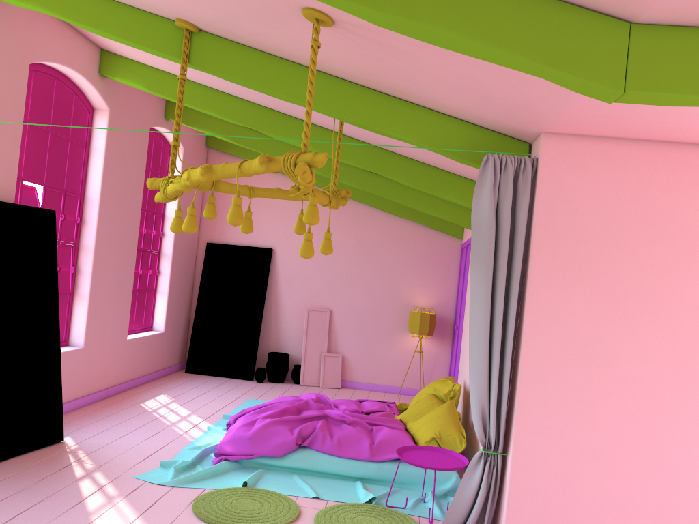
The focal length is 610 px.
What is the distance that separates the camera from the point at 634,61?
2.33m

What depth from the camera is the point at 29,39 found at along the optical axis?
18.4 ft

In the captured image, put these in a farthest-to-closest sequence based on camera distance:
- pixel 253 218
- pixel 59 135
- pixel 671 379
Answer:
pixel 253 218
pixel 59 135
pixel 671 379

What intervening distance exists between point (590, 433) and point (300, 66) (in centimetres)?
329

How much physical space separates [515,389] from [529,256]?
35.4 inches

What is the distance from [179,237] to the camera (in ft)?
31.6

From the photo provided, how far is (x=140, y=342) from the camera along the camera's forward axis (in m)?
8.61

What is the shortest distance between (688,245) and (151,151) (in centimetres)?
724

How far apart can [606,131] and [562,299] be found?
111cm

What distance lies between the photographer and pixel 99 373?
7.51 meters

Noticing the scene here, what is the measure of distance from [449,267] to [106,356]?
5.41 m

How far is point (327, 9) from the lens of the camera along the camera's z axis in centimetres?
332

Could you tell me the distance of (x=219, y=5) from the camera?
154 inches

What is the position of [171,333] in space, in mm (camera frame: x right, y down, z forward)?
(-2850, 1031, 9702)

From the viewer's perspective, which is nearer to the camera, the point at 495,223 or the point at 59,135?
the point at 495,223

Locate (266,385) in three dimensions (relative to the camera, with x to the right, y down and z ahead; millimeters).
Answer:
(-1314, 1853, 9594)

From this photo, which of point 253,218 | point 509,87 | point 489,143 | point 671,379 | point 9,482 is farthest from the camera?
point 253,218

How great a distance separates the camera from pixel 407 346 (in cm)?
1006

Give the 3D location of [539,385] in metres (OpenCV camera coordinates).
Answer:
(1.25, 0.76, 3.98)

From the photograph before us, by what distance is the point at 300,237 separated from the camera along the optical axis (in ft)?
33.8

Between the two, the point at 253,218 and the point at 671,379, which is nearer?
the point at 671,379

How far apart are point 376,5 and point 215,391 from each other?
7.26 m

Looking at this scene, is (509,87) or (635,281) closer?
(509,87)
